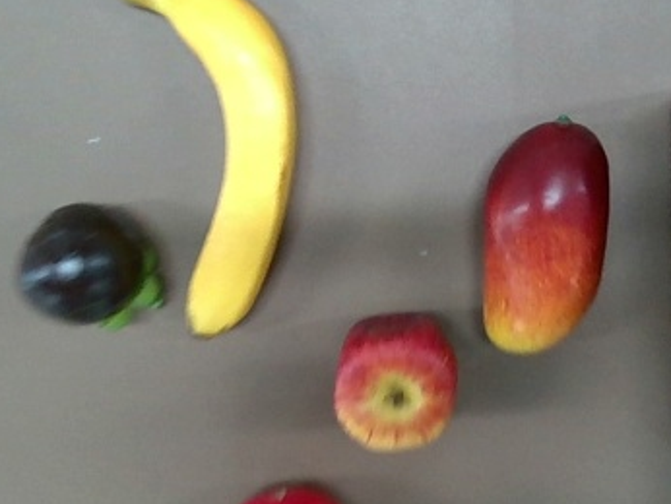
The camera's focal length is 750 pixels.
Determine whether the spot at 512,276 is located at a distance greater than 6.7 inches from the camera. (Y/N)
Y

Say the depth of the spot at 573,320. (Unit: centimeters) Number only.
37

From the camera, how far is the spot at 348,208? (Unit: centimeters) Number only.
42

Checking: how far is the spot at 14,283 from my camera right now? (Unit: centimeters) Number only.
44

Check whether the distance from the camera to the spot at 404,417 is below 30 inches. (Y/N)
Y

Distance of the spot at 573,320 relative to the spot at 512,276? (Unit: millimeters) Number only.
41

